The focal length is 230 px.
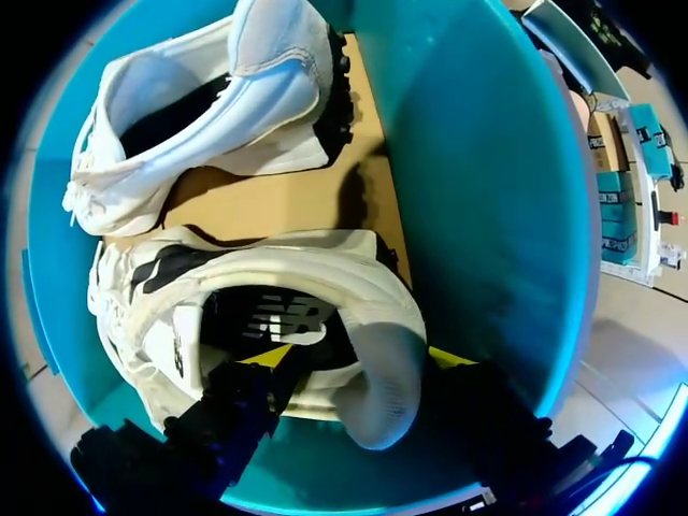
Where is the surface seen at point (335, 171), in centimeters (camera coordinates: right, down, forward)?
(-1.6, -6.6, 15.1)

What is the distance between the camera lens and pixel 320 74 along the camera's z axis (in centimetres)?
7.0

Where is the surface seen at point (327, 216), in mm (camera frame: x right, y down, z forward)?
(-22, -34, 156)

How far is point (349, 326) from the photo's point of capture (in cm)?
6.7

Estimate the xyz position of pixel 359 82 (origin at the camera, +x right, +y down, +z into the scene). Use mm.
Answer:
(1, -146, 138)

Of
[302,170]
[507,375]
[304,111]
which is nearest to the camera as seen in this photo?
[507,375]

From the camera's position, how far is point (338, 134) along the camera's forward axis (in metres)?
0.132

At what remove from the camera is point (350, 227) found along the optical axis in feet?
0.518

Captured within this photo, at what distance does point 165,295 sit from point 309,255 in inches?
2.57

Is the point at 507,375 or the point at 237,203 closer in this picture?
the point at 507,375

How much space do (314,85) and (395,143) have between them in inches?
2.71

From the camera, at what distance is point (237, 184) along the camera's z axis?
0.147 metres

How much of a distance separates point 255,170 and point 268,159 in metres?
0.017

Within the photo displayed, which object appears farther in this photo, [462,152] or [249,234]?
[249,234]

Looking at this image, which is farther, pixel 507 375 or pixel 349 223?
pixel 349 223

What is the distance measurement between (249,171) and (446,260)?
0.138m

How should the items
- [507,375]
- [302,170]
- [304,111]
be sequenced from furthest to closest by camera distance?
[302,170], [304,111], [507,375]

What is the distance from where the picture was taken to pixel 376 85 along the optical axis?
12.3 centimetres

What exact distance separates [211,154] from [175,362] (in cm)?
9.3

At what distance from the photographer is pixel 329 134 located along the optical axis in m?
0.125

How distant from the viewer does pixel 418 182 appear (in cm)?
10.9

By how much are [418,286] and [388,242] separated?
1.51 inches

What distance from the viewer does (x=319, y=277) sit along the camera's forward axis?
0.235 ft
